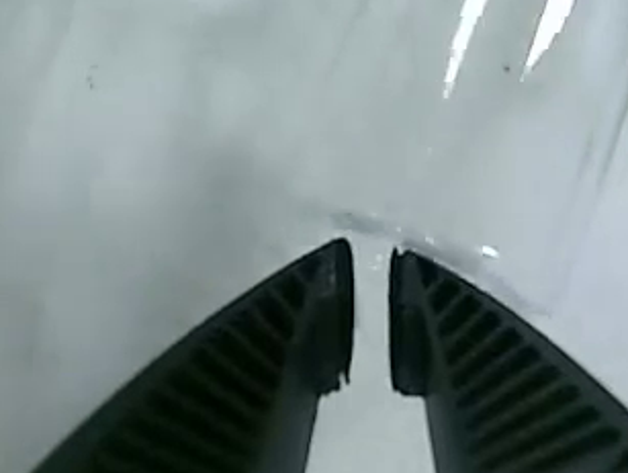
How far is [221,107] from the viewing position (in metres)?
0.160

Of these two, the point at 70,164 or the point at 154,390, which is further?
the point at 70,164

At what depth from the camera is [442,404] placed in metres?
0.107

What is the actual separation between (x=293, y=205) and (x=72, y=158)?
3.6 centimetres

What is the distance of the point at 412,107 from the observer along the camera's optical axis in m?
0.166

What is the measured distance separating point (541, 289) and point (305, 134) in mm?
52

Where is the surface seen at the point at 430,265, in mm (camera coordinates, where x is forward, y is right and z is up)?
(132, 17, -4)

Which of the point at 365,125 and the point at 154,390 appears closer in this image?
the point at 154,390

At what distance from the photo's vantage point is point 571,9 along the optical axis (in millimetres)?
171

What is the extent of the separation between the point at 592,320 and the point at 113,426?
10.0 cm

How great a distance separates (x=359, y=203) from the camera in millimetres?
163

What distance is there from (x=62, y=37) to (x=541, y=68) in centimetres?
8.4

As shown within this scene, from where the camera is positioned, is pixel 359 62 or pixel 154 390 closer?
pixel 154 390

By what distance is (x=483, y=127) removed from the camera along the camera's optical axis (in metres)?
0.167

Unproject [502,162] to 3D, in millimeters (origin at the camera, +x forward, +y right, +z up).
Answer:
(168, 35, 14)

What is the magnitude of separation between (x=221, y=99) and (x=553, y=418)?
0.281 ft

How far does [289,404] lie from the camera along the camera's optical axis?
0.361 ft

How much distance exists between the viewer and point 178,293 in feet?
0.516

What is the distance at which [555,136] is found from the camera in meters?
0.170

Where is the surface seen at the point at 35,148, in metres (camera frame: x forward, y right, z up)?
(0.155, -0.044, 0.014)

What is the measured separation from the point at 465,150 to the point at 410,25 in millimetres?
25
